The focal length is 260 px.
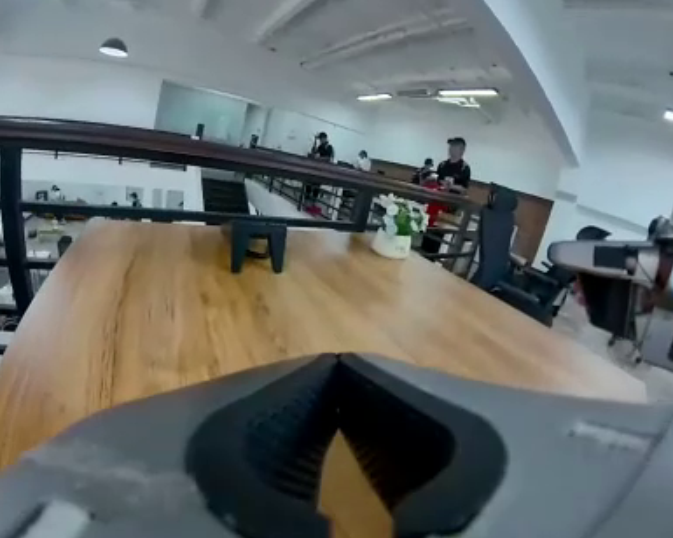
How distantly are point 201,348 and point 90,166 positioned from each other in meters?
6.54

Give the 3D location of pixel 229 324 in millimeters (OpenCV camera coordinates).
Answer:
(-167, 91, 405)

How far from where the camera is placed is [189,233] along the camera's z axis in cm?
65.2

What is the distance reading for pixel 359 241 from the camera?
983 mm

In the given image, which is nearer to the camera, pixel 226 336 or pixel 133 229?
pixel 226 336

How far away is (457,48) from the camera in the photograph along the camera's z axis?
10.181 feet

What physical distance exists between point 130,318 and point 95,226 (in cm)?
39.7

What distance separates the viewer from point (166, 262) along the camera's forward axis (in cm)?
49.7

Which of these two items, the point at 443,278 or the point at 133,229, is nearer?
the point at 133,229

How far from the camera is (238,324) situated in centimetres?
41.3

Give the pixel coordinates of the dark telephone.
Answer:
(256, 243)

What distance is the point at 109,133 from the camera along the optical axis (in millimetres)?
521

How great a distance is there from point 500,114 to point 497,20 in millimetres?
4398

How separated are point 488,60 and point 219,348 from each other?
5178mm

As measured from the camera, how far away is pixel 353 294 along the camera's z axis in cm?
60.9

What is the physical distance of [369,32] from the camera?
3.47 meters

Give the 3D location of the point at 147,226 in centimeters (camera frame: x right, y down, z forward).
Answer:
(-50.8, -9.8, 61.0)
